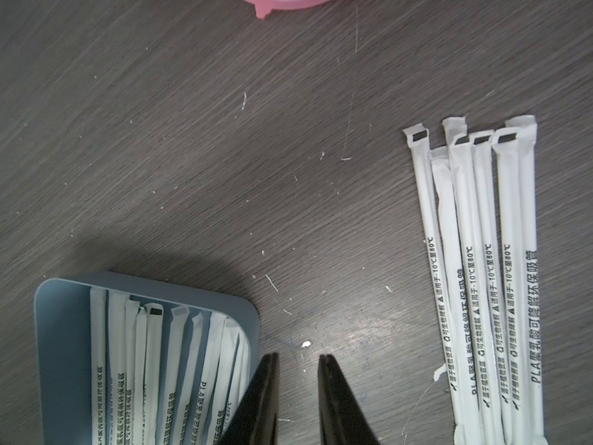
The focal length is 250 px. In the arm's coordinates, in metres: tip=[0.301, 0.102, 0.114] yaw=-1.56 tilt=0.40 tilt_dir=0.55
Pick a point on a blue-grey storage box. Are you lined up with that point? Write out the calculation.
Blue-grey storage box: at (62, 328)
Spot straight below the gripper: (336, 274)
Error right in the image ≈ -0.237 m
Error up in the image ≈ -0.051 m
Image right, in the arm's axes = (cos(yaw), sin(yaw)) = (cos(-1.56), sin(-1.56)) = (0.011, -1.000)
Image up, in the arm's axes = (-sin(yaw), cos(yaw)) = (1.000, 0.011)
Move = error right × image right + error up × image up = -0.237 × (0.011, -1.000) + (-0.051) × (1.000, 0.011) = (-0.054, 0.236) m
New position = tip + move = (0.301, 0.102) + (-0.054, 0.236) = (0.247, 0.338) m
Length of the move = √((-0.054)² + 0.236²) = 0.242 m
Lined up (within 0.02 m)? 0.242 ≥ 0.02, so no
